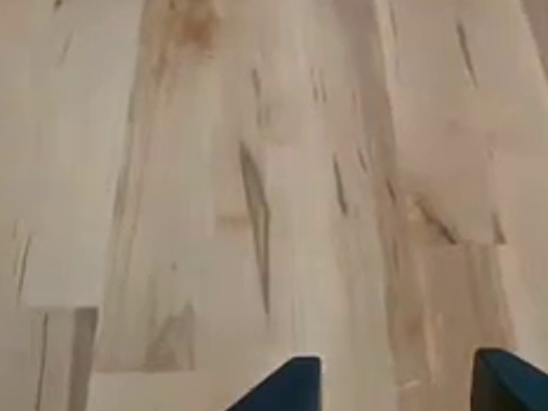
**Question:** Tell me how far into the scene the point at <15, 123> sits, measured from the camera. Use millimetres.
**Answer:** 401 millimetres from the camera.

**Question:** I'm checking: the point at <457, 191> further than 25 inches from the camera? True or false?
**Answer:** false

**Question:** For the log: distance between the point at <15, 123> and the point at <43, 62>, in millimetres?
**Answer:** Approximately 48 millimetres.

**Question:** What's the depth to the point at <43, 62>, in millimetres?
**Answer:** Approximately 432 millimetres.

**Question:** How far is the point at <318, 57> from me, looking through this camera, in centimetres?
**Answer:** It's 43.3 centimetres away.

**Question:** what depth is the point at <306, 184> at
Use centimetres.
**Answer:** Around 37.3 centimetres.

